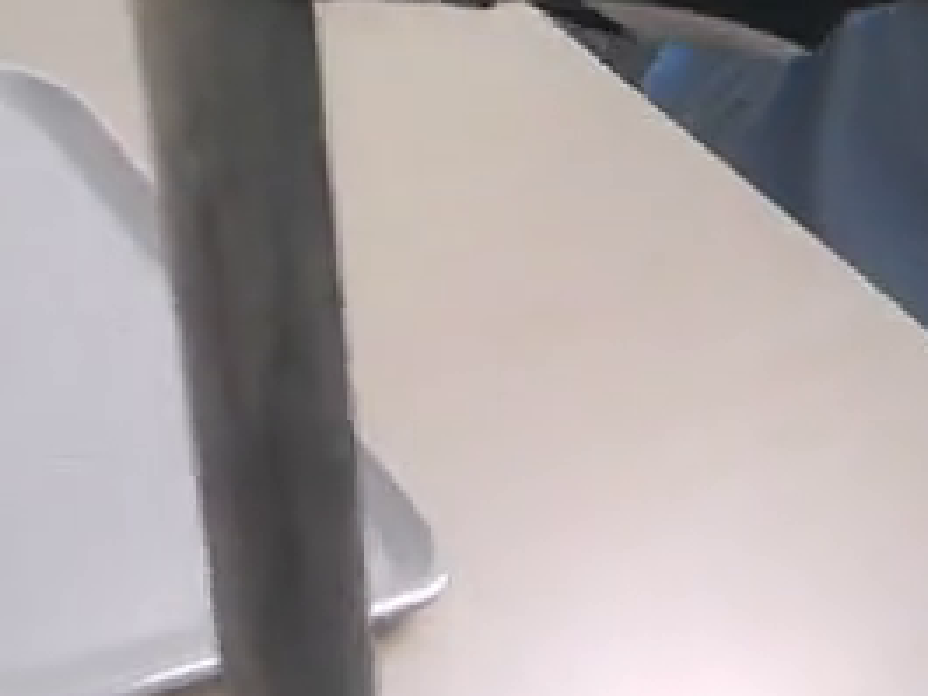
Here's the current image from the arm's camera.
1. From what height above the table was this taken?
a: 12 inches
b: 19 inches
a
